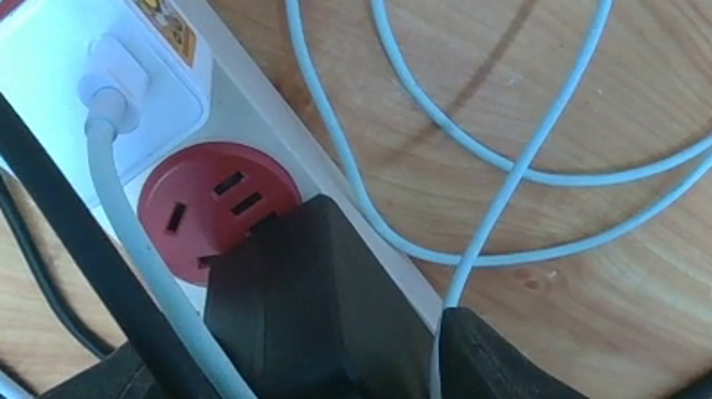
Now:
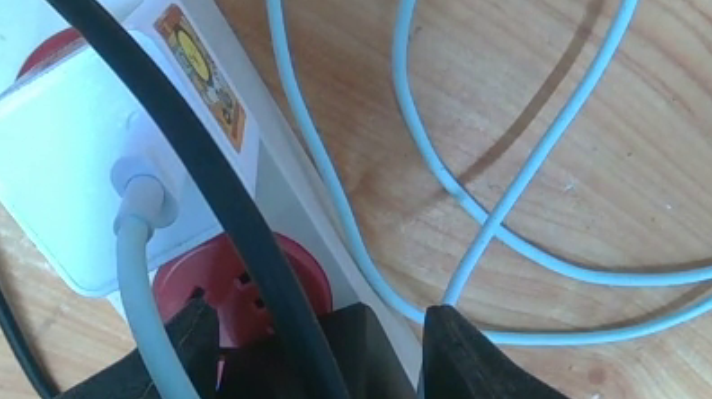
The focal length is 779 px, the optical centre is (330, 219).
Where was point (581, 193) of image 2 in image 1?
[523, 85]
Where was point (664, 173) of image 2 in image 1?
[593, 60]
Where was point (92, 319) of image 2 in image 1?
hidden
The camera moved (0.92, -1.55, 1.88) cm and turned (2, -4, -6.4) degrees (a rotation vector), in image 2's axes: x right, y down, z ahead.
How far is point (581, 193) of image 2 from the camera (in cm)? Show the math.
In image 1: (523, 85)
Lens distortion: small
Corrected for the turn = (523, 85) rotated by (-2, 4, 6.4) degrees = (593, 136)
Disparity in y = 136 - 193 = -57 px
Pixels from centre = 136 - 219 = -83 px
Depth = (focal length * move down - pixels from centre * move ahead) / disparity = (779 * (-1.55) - (-83) * 1.88) / (-57) = (-1207.45 - (-156.04)) / (-57) = -1051.41 / (-57) = 18.4 cm
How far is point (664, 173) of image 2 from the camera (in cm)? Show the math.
In image 1: (593, 60)
Lens distortion: small
Corrected for the turn = (593, 60) rotated by (-2, 4, 6.4) degrees = (668, 118)
Disparity in y = 118 - 173 = -55 px
Pixels from centre = 118 - 219 = -101 px
Depth = (focal length * move down - pixels from centre * move ahead) / disparity = (779 * (-1.55) - (-101) * 1.88) / (-55) = (-1207.45 - (-189.88)) / (-55) = -1017.57 / (-55) = 18.5 cm
